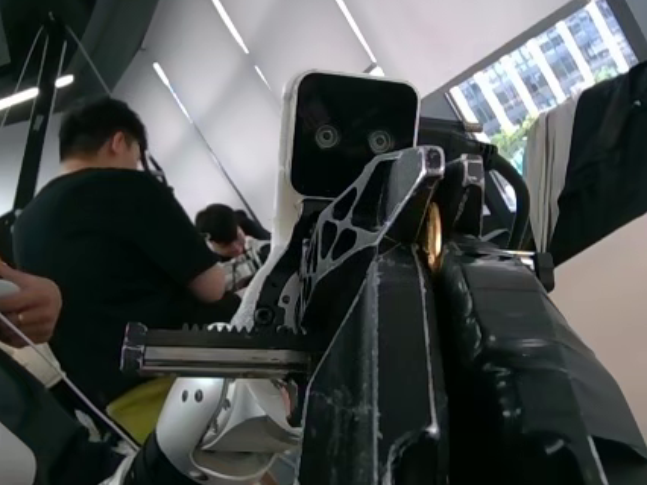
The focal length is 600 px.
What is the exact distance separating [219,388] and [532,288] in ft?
0.725

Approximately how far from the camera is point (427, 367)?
0.061 meters

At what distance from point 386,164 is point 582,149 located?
923 millimetres

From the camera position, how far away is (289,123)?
0.197 m

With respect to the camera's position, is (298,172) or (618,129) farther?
(618,129)

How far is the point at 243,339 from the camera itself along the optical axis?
0.137m

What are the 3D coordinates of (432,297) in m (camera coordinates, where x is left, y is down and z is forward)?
(-0.013, 0.007, 0.073)

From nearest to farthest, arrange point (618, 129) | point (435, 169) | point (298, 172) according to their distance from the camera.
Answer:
point (435, 169), point (298, 172), point (618, 129)

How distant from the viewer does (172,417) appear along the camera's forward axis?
0.291m

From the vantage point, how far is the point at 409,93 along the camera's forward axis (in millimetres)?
199

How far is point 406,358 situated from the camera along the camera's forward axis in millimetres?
62

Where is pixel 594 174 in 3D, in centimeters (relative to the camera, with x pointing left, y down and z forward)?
(-42.3, -10.7, 91.1)

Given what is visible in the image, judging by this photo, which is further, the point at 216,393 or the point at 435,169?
the point at 216,393

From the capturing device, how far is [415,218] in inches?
3.49

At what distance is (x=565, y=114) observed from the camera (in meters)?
0.964

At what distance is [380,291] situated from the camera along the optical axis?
7.1 cm

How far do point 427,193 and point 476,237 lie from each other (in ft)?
0.036

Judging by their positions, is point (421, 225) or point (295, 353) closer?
point (421, 225)

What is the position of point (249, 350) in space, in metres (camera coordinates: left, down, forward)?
(0.016, 0.024, 0.136)

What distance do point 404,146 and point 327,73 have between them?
35mm

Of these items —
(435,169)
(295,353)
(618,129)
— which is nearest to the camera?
(435,169)

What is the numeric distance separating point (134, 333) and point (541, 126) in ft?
3.219
